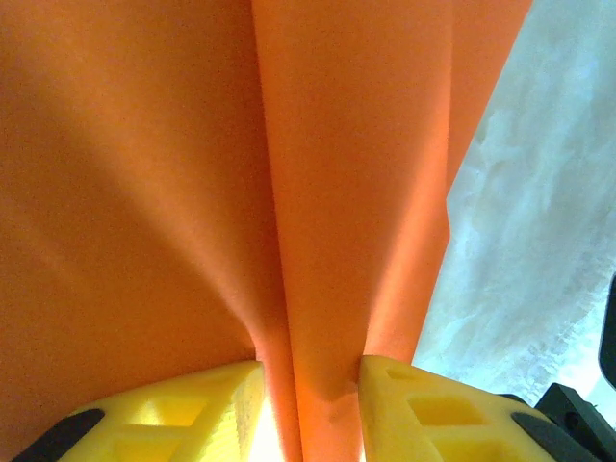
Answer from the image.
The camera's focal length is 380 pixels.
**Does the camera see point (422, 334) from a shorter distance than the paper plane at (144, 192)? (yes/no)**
no

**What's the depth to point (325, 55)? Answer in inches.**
2.5 inches

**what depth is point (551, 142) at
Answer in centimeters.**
13.0 centimeters

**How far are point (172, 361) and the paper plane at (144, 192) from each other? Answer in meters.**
0.036 meters

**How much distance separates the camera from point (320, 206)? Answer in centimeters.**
7.7 centimeters

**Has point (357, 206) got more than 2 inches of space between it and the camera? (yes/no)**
yes

